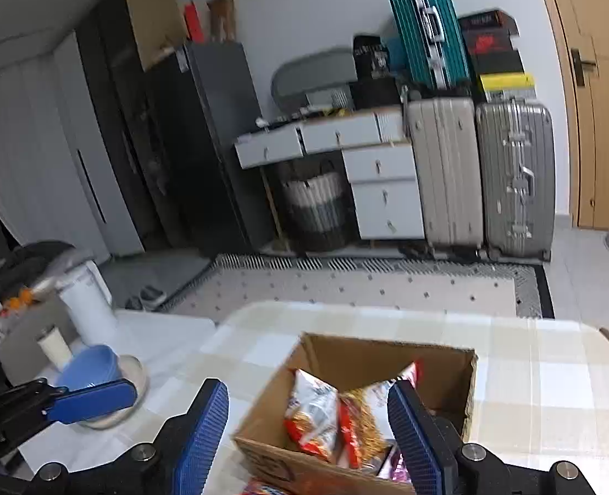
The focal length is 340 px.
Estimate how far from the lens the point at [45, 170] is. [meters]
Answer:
Somewhere near 2.61 m.
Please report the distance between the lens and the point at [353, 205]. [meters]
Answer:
Roughly 1.90 m from the viewpoint.
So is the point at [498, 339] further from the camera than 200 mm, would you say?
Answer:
yes
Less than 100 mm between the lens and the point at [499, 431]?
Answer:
no
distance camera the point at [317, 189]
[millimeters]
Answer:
Depth: 1825 mm.
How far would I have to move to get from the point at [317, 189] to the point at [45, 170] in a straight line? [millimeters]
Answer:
It comes to 2809 mm.
